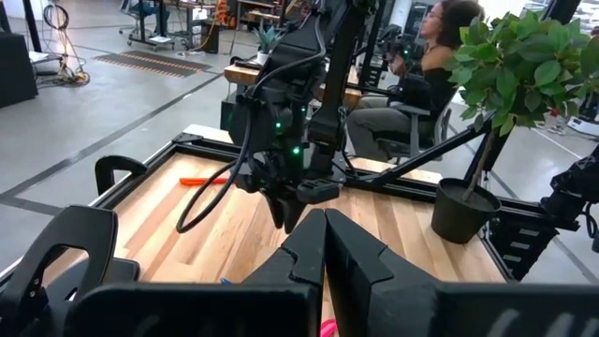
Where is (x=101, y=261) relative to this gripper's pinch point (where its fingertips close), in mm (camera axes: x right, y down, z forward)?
(-240, 85, 236)

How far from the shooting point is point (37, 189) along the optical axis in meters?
1.88

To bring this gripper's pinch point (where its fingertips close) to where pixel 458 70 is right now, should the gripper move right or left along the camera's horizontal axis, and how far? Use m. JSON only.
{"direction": "right", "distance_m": 0.256}

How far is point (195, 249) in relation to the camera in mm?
506

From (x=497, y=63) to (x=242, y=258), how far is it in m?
0.50

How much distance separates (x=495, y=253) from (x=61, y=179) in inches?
96.07

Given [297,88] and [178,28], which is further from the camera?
[178,28]

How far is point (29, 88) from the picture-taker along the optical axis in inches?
116.80

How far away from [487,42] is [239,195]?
1.734 ft

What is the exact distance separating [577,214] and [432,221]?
386 mm

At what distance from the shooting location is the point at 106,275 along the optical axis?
35.0 centimetres

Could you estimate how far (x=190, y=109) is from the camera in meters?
3.44

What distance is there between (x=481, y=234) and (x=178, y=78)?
4.56 m

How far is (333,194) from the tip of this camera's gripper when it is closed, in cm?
35.7

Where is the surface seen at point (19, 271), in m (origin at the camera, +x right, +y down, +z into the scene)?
(-0.316, 0.113, 0.336)

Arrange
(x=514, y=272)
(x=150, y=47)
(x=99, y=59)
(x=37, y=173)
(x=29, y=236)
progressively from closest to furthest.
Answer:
1. (x=514, y=272)
2. (x=29, y=236)
3. (x=37, y=173)
4. (x=99, y=59)
5. (x=150, y=47)

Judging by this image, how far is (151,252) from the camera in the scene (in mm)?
484

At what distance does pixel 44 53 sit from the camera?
3.54 m

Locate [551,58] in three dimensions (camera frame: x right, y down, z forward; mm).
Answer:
(349, -157, 418)

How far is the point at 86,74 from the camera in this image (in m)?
3.77

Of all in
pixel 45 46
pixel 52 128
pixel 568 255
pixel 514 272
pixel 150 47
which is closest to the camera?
pixel 514 272

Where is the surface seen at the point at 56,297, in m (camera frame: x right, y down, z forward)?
(-0.307, 0.158, 0.376)

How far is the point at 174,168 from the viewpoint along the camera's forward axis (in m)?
0.71

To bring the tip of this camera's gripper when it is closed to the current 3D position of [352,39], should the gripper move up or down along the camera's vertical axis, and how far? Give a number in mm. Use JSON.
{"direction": "up", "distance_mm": 241}

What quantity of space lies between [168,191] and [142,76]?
428.3 cm

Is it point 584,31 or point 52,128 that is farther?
point 52,128

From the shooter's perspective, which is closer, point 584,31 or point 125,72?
point 584,31
